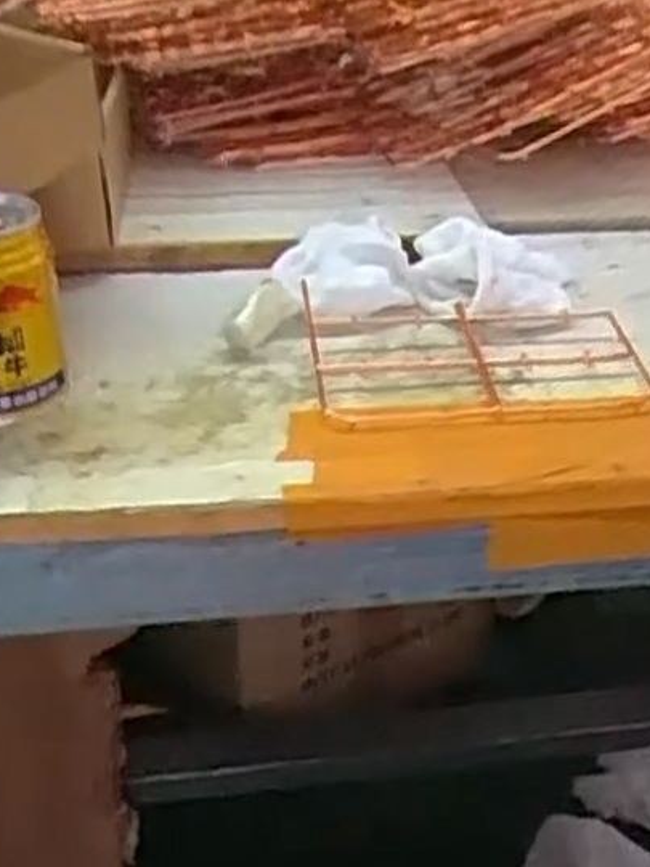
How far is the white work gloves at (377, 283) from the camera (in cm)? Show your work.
Edges: (229, 321), (567, 279)
True size ~ 20.0 cm
Size in the image = sqrt((567 - 229)**2 + (321 - 279)**2) = 341 px
Focal length ~ 1120 px
Depth = focal length * true size / size in the image = 1120 * 20.0 / 341 = 65.7 cm
